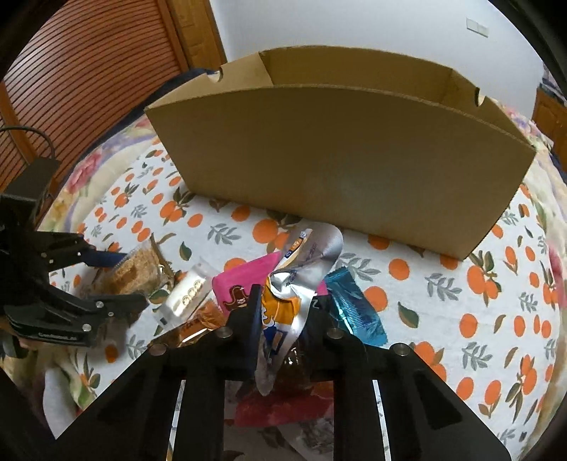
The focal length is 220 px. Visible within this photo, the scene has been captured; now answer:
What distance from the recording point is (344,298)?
135 mm

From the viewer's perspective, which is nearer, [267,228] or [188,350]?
[188,350]

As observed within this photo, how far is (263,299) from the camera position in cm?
10.4

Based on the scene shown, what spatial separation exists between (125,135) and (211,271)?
466mm

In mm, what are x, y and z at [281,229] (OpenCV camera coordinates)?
(4, -5, 198)

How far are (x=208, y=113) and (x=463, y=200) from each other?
18.2 centimetres

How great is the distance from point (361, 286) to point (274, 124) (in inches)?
5.07

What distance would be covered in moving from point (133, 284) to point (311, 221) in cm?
17.4

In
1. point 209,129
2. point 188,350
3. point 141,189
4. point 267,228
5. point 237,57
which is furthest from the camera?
point 237,57

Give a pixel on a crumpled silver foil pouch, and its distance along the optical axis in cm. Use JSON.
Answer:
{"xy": [312, 255], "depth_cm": 10.9}

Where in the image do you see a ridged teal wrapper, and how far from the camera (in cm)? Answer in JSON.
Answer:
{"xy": [354, 305], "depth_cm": 13.0}

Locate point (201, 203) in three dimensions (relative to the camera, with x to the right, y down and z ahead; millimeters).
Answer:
(-88, -37, 240)

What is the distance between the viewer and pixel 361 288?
152mm

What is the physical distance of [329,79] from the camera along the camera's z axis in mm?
264

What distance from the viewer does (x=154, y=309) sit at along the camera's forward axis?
0.551ft

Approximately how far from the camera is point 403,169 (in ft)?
0.358

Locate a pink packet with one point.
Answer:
(245,284)

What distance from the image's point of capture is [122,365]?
5.35 inches

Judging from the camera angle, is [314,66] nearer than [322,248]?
No

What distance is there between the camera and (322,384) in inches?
3.68
